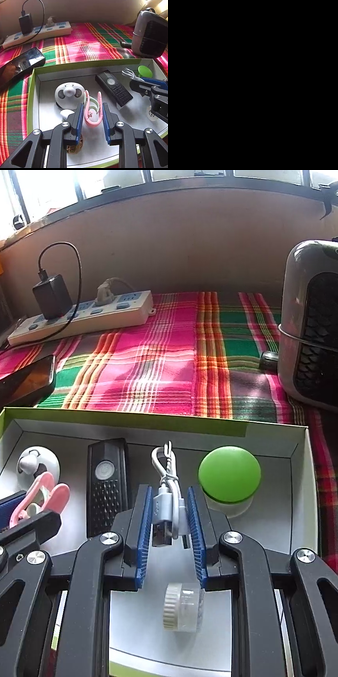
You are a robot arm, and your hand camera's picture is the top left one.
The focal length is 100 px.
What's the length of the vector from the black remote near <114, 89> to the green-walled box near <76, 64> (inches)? 3in
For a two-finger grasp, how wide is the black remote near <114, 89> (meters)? 0.03m
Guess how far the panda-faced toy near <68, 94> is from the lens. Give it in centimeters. 13cm
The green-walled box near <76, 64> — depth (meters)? 0.15m
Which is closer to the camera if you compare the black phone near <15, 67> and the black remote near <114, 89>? The black remote
